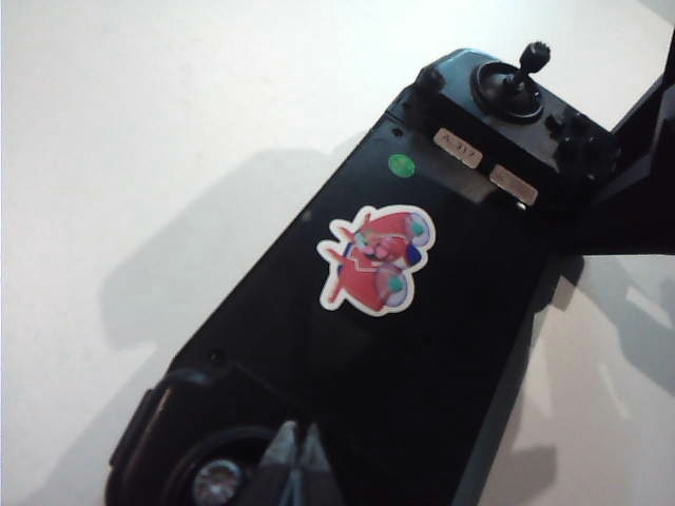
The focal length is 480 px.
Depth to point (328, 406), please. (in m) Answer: The distance between the lens and point (328, 406) is 0.121 meters.
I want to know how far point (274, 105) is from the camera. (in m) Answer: The distance between the camera and point (274, 105) comes out to 0.198 meters.
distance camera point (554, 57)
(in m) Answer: The distance from the camera to point (554, 57) is 0.286 meters.
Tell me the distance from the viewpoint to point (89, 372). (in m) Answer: Relative to the camera, point (89, 372) sits at a depth of 0.133 meters.
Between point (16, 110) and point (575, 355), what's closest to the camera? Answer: Between point (16, 110) and point (575, 355), the one that comes first in depth is point (16, 110).
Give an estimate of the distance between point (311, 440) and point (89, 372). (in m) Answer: Straight-line distance, point (311, 440) to point (89, 372): 0.078 meters.
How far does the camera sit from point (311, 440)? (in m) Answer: Looking through the camera, point (311, 440) is about 0.089 meters away.
